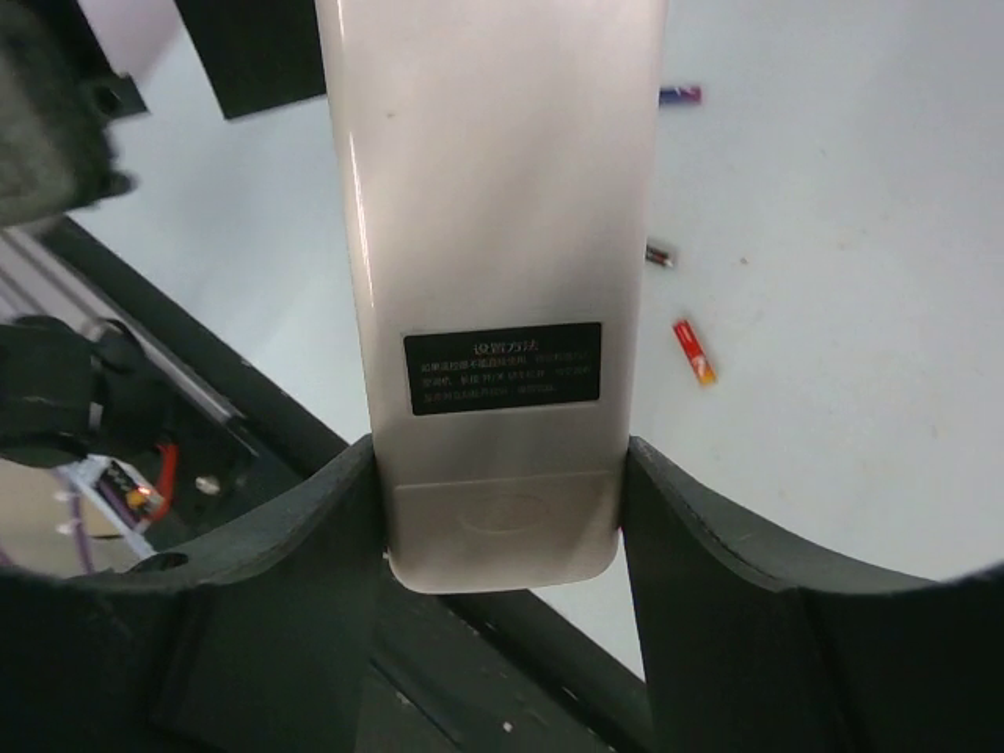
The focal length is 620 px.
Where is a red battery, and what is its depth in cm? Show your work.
Pixel: (684, 333)
Endpoints: (679, 322), (709, 383)
Span in pixels = sqrt((709 - 679)**2 + (383 - 322)**2) = 68 px
Physical span ~ 4.2 cm
Depth = focal length * physical span / span in pixels = 620 * 4.2 / 68 = 38.3 cm
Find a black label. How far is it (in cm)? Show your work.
Pixel: (490, 369)
Endpoints: (408, 376), (599, 361)
Span in pixels = sqrt((599 - 408)**2 + (376 - 361)**2) = 192 px
Physical span ~ 3.6 cm
Depth = focal length * physical span / span in pixels = 620 * 3.6 / 192 = 11.6 cm
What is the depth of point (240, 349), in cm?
48.9
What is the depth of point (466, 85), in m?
0.096
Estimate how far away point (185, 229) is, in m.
0.534
